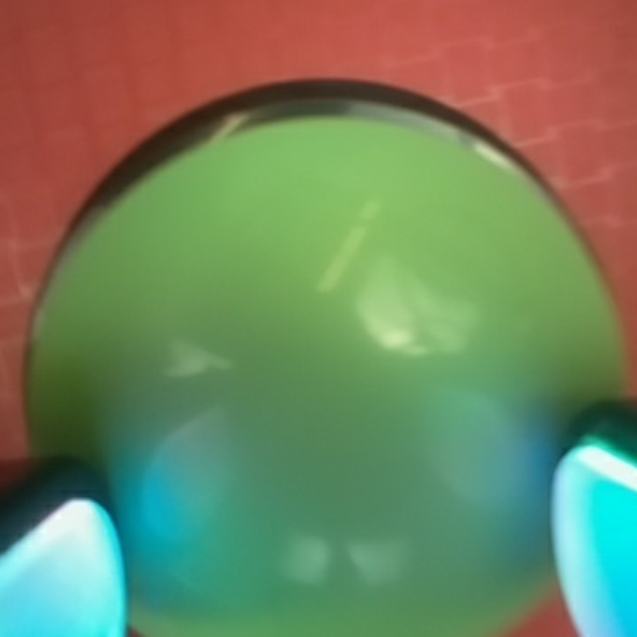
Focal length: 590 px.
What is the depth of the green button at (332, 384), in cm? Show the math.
Real size ≈ 5.9 cm
Opposite edges: (119, 504), (583, 244)
Size in the image = √((583 - 119)² + (504 - 244)²) = 532 px
Distance from the camera = focal length × real size / size in the image = 590 × 5.9 / 532 = 6.5 cm
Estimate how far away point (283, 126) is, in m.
0.06
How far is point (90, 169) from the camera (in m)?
0.09
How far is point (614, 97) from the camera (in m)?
0.10
